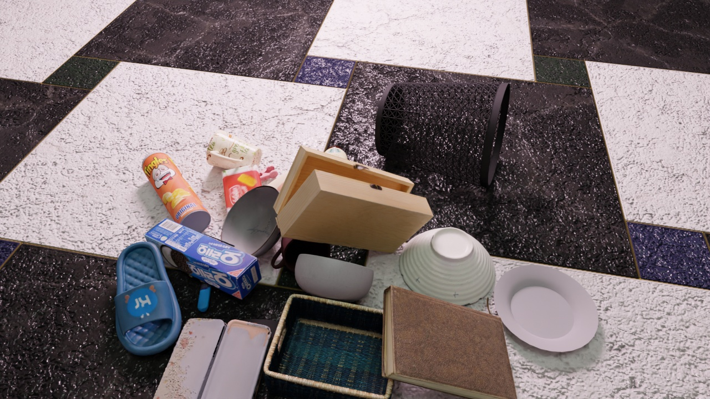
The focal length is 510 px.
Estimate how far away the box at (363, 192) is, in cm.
89.6
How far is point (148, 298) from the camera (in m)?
0.816
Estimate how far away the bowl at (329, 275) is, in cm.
85.0
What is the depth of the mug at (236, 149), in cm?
108.7
